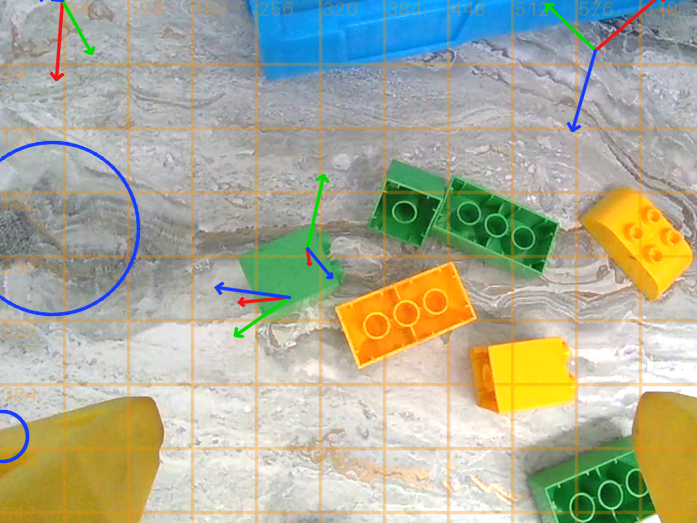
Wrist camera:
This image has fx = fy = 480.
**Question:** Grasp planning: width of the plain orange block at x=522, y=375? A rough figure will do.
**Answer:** About 3 cm

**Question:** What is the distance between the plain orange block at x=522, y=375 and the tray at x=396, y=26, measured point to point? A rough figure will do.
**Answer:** About 18 cm

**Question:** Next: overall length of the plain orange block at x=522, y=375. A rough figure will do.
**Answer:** About 5 cm

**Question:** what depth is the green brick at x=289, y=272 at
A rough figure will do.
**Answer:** About 22 cm

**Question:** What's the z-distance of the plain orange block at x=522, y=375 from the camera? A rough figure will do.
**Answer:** About 23 cm

